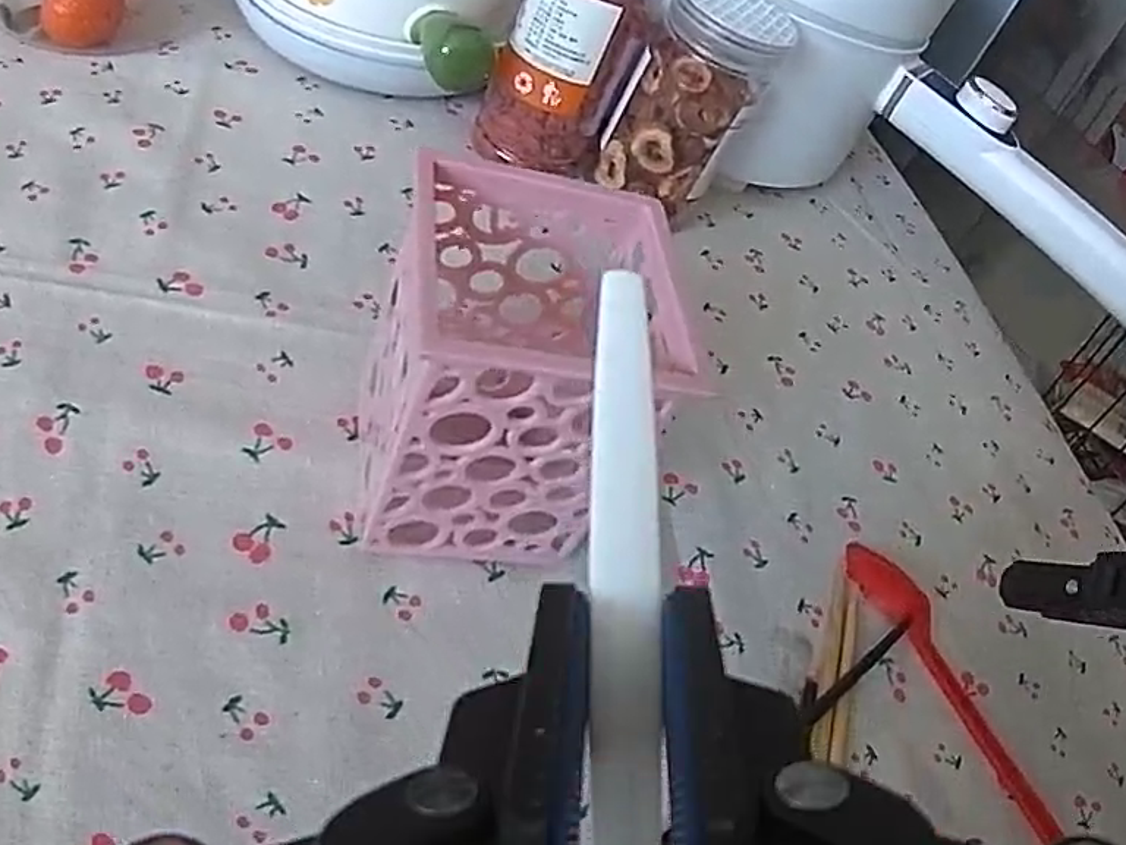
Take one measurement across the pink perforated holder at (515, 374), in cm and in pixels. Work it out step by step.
Physical size ≈ 11.8 cm
Edges: (497, 561), (584, 182)
Size in pixels = √((584 - 497)² + (561 - 182)²) = 389 px
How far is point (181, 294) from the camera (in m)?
0.293
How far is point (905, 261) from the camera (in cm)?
53.0
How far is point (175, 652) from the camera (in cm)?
21.7
